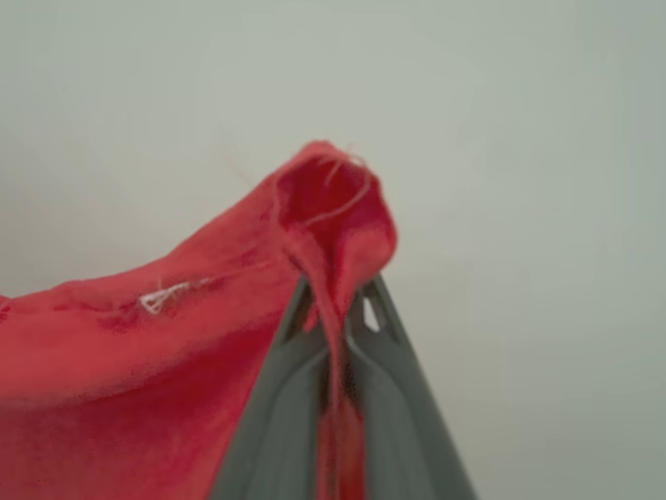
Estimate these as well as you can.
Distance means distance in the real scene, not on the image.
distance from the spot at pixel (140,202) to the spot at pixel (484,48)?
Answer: 11.8 inches
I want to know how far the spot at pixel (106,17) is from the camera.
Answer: 15.8 inches
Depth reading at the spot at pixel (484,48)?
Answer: 14.0 inches
